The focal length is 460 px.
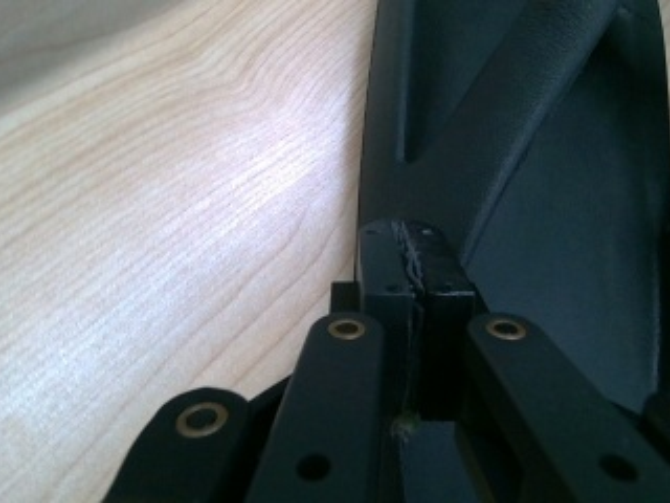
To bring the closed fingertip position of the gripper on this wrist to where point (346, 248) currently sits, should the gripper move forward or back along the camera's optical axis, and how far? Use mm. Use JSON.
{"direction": "forward", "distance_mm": 34}

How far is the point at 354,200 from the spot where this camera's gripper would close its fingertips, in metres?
0.044

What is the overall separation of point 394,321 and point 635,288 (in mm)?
137

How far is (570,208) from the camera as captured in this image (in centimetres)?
16.9

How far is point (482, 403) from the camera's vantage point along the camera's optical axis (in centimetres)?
7.0

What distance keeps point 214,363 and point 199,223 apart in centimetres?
4.1

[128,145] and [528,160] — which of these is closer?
[128,145]

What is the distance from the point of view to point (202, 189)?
0.140 m

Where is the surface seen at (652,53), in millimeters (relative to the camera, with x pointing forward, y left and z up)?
(193, -140, 87)

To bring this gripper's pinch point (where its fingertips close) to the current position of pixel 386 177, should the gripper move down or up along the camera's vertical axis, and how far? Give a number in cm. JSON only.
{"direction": "up", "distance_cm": 2.2}

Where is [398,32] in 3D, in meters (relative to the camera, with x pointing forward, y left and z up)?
(0.154, -0.022, 0.075)

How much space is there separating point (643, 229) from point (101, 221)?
0.192 metres

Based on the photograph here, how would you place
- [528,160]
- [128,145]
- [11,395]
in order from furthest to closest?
[528,160]
[128,145]
[11,395]

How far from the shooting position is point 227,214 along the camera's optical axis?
0.139 meters

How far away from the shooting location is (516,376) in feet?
0.206

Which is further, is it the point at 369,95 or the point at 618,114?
the point at 618,114

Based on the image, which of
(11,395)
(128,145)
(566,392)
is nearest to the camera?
(566,392)

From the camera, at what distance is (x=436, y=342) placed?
3.18 inches

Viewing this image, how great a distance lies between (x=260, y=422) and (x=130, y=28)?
0.138 metres

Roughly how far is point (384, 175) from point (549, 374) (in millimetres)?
75

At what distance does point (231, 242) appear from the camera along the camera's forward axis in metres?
0.138

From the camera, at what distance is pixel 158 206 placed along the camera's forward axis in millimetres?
135

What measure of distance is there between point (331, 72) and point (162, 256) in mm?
86

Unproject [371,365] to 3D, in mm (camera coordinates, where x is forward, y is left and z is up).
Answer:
(66, -5, -17)

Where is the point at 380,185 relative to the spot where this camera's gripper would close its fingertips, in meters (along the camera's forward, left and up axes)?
(0.015, 0.002, 0.020)

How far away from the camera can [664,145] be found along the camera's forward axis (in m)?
0.183
